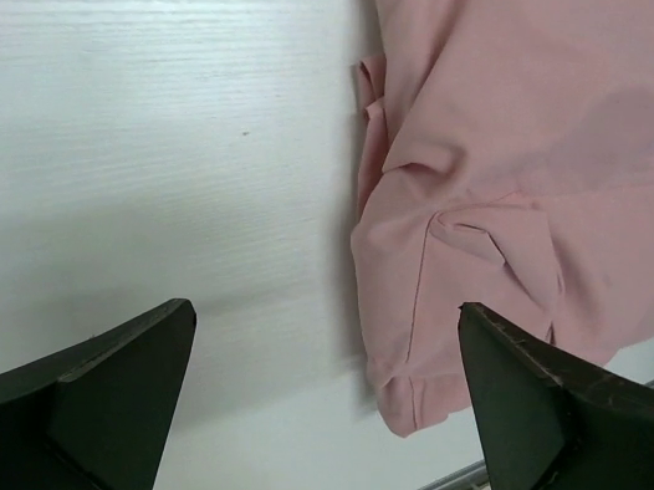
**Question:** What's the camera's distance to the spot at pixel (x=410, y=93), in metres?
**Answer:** 0.232

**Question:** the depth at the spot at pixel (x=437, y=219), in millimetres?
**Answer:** 241

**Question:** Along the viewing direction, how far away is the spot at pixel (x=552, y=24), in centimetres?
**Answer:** 23.0

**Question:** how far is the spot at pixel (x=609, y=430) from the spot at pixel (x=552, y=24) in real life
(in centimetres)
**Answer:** 22.2

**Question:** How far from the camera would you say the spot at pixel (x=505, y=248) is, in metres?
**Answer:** 0.253

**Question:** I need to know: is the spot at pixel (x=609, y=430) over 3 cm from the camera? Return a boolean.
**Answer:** true

